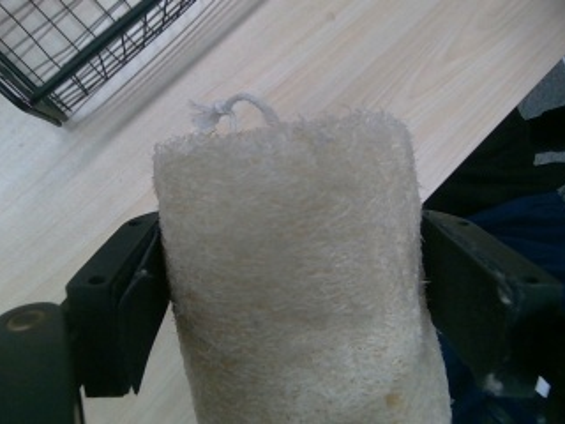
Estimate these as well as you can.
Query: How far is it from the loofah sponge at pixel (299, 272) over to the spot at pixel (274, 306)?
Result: 0.9 centimetres.
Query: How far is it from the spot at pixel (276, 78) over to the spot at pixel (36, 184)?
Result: 15.7 centimetres.
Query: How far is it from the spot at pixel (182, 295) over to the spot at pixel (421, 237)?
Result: 5.7 centimetres.
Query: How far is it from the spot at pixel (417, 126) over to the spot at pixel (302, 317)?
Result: 25.2 centimetres.
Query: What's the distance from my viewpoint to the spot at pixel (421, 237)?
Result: 9.4 centimetres.
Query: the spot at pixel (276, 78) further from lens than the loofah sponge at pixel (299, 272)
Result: Yes.
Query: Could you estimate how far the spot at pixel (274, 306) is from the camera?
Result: 7.6 centimetres.
